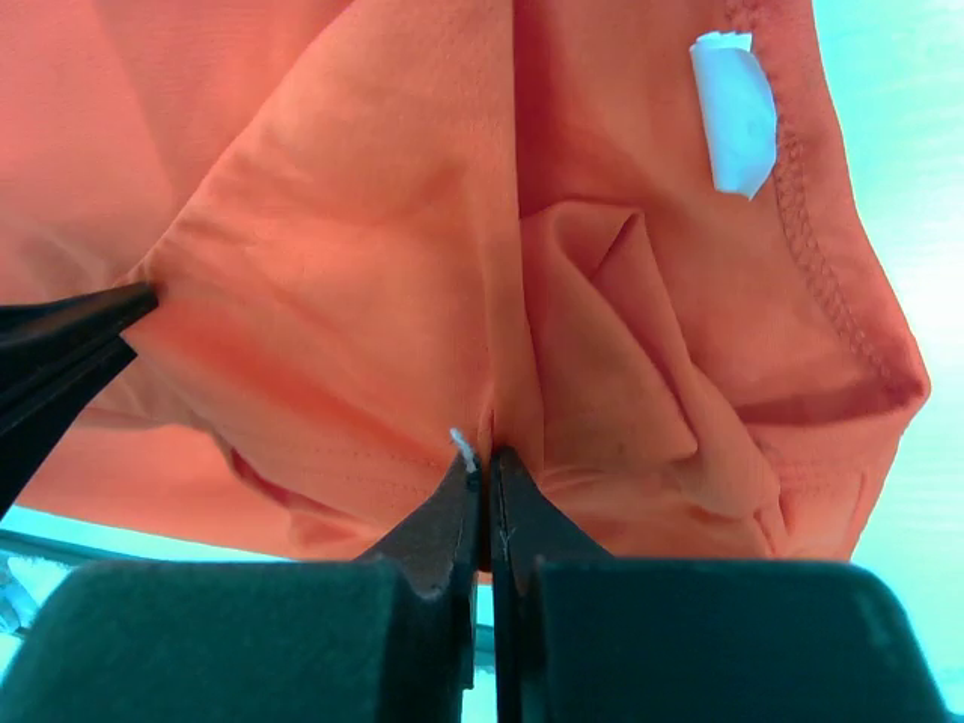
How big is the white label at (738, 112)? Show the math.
Physical size ≈ 3.5 cm
Opposite edges: (724, 34), (754, 195)
Size in the image = √((754 - 724)² + (195 - 34)²) = 164 px
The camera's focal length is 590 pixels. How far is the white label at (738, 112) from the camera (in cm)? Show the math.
Distance from the camera = focal length × physical size / size in the image = 590 × 3.5 / 164 = 12.6 cm
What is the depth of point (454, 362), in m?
0.166
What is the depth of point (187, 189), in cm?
18.6
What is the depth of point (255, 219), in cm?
17.1
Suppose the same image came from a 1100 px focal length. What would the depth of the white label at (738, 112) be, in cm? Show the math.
Distance from the camera = focal length × physical size / size in the image = 1100 × 3.5 / 164 = 23.5 cm
